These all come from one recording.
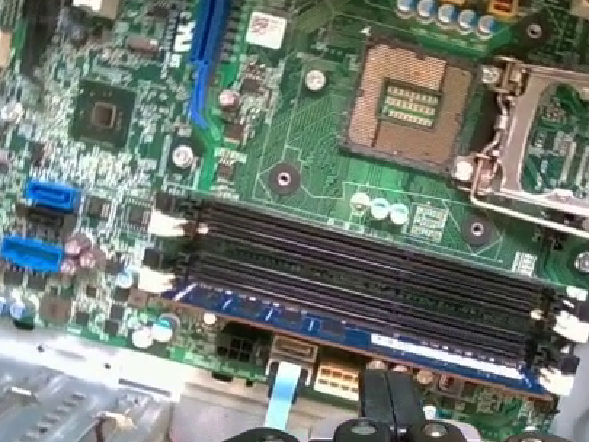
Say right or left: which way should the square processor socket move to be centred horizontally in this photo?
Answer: Left.
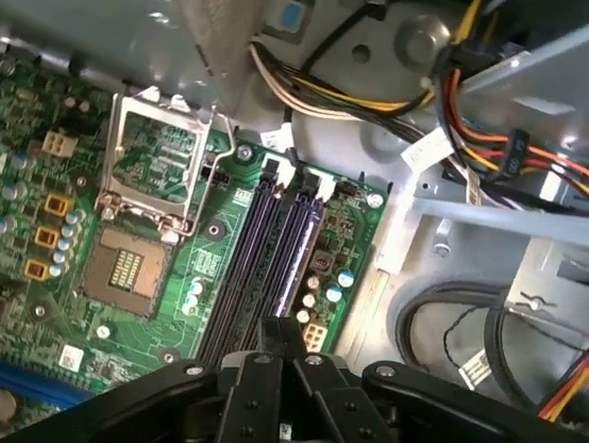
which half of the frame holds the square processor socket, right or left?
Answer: Left.
